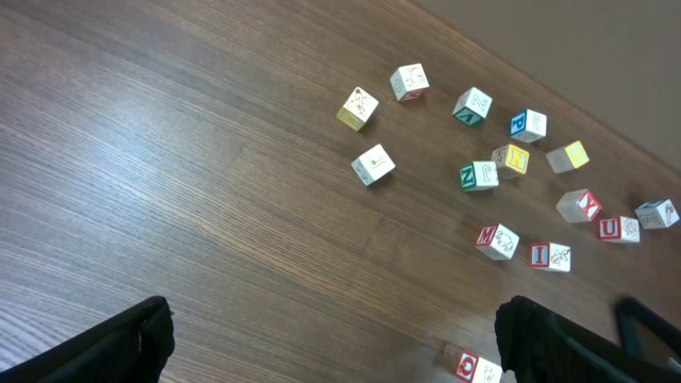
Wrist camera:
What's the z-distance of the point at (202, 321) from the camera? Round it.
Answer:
0.32 m.
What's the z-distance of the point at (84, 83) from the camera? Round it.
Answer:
0.33 m.
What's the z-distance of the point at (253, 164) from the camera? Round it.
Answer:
0.36 m.
